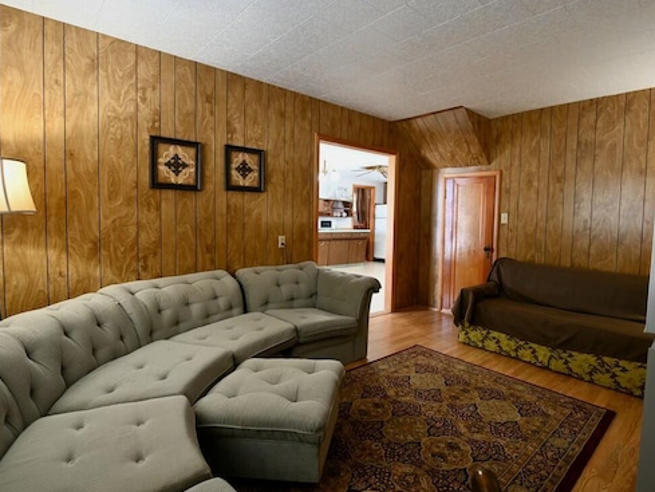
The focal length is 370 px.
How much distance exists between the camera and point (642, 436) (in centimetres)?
123

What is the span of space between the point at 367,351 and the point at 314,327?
0.86m

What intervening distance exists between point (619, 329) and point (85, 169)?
14.0 feet

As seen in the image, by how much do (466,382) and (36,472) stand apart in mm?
2643

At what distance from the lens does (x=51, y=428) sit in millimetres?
1504

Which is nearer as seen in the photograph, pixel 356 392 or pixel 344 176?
pixel 356 392

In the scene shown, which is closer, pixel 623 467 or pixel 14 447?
pixel 14 447

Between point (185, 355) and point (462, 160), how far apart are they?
403 cm

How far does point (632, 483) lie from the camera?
175cm

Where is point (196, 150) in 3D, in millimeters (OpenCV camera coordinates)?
(-1116, -810, 3259)

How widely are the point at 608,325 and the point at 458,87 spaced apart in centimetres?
251

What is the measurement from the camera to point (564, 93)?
359 cm

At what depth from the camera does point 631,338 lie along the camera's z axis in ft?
8.99

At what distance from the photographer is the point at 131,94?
2931 mm

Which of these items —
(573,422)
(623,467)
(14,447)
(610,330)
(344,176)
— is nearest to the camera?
(14,447)

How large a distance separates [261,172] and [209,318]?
4.93ft

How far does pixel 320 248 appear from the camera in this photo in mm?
8909

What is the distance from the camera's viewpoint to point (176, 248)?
3199mm

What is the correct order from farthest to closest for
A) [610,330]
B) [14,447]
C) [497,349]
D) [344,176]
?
[344,176]
[497,349]
[610,330]
[14,447]

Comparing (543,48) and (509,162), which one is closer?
(543,48)

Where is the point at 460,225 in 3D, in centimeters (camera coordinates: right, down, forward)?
(180, -27, 494)

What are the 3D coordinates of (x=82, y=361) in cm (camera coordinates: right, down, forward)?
(-129, 61, 200)

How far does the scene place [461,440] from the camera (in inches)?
82.8
